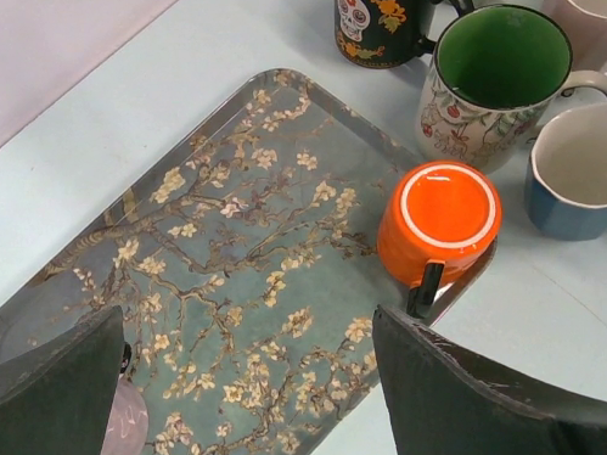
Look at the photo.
Camera's view: is leftward or rightward the way to push the dark cup at (386,1) so it ends up touching the blue mug at (583,168)?
=> rightward
Were the blue mug at (583,168) exchanged with an item placed at the very middle of the picture, in which direction, left or right, would the item be carried?
=> right
